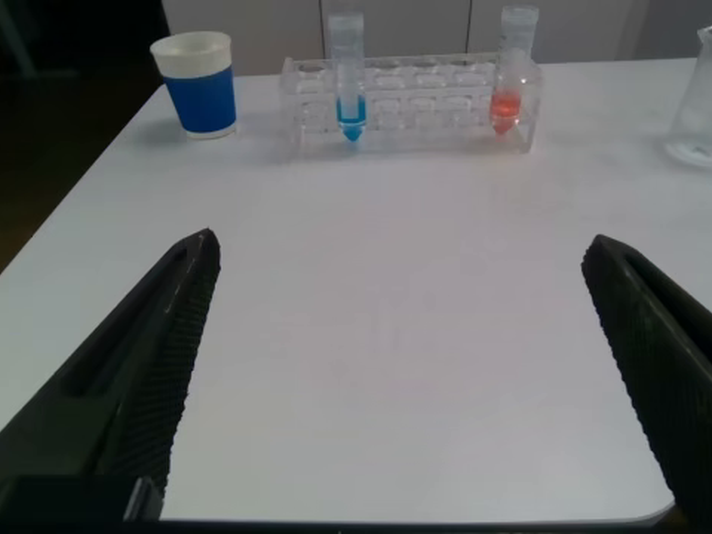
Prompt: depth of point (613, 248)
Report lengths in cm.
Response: 10.6 cm.

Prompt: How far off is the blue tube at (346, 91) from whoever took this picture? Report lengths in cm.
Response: 42.9 cm.

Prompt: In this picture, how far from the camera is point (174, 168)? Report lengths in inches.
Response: 18.3 in.

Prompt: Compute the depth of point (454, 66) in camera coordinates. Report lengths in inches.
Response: 17.8 in.

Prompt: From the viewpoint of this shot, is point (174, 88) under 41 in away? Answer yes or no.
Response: Yes.

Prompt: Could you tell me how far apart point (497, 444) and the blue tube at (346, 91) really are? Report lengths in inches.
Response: 12.6 in.

